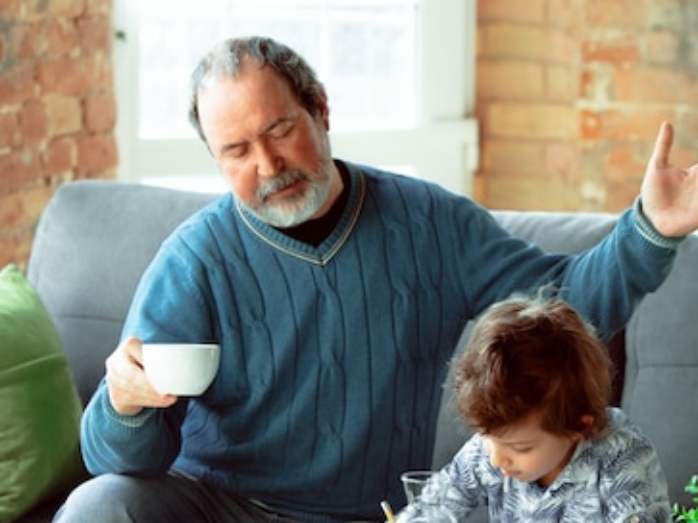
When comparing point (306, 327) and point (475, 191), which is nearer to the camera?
point (306, 327)

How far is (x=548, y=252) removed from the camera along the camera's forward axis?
10.5 feet

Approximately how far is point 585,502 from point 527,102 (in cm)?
253

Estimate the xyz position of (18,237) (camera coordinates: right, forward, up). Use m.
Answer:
(-0.70, 4.12, 0.05)

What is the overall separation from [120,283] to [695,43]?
5.89ft

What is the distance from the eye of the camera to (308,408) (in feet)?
9.41

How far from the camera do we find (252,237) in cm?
290

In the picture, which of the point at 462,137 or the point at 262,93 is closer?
the point at 262,93

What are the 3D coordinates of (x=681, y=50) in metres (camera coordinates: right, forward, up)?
(0.80, 4.62, 0.51)

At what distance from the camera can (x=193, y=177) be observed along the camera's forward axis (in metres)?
4.53

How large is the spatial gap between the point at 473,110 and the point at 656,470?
8.36 ft

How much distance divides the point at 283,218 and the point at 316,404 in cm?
28

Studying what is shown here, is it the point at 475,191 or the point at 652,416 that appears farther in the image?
the point at 475,191

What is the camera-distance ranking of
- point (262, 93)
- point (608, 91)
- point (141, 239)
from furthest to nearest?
point (608, 91), point (141, 239), point (262, 93)

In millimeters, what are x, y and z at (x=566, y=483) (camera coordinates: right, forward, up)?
(281, 2470, -287)

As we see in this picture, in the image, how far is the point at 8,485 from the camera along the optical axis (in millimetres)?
3106

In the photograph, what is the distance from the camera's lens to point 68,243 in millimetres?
3504

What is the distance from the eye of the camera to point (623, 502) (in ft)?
7.93

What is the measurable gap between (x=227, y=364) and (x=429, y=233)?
1.20 ft

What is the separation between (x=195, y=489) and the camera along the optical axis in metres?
2.85

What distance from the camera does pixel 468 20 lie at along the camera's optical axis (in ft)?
15.9

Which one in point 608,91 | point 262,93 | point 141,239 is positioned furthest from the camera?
point 608,91

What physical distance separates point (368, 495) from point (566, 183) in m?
2.08
